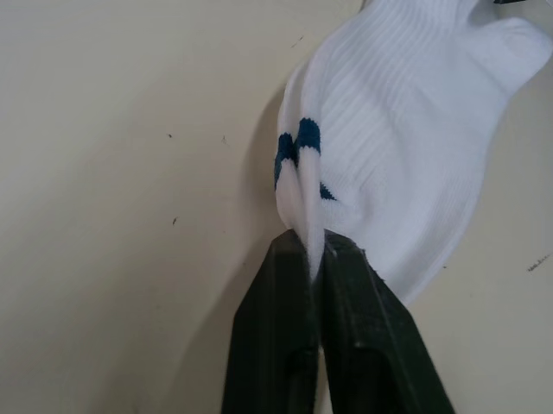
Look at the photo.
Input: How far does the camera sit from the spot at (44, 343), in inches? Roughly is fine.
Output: Approximately 3 inches.
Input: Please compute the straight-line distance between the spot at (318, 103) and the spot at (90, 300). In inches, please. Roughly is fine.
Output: Approximately 4 inches.
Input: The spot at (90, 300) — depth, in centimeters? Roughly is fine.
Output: Approximately 9 centimeters.
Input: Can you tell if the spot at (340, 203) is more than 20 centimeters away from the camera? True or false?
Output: False.
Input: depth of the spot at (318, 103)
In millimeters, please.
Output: Approximately 115 millimeters.
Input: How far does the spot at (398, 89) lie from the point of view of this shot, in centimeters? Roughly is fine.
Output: Approximately 13 centimeters.
